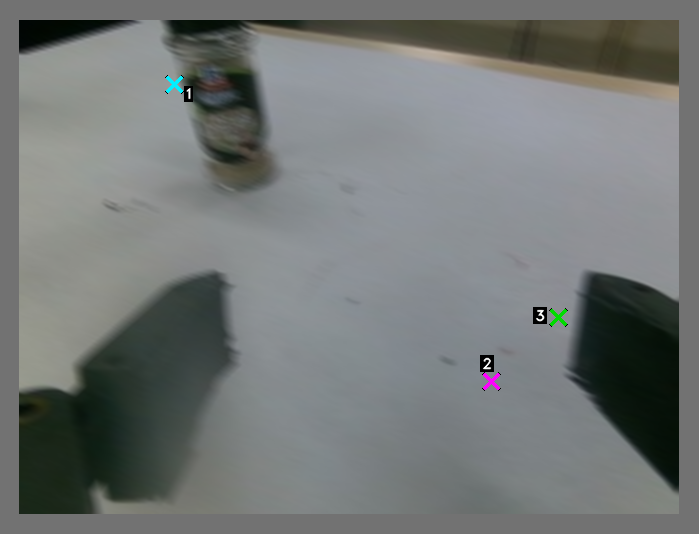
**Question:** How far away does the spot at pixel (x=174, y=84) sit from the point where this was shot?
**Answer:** Looks like 39.4 cm.

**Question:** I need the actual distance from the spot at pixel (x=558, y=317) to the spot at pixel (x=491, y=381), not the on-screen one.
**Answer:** Estimated: 4.3 cm.

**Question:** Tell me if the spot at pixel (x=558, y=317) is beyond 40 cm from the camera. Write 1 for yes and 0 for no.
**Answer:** 0

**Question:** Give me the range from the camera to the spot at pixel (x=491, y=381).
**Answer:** Roughly 15.3 cm from the viewpoint.

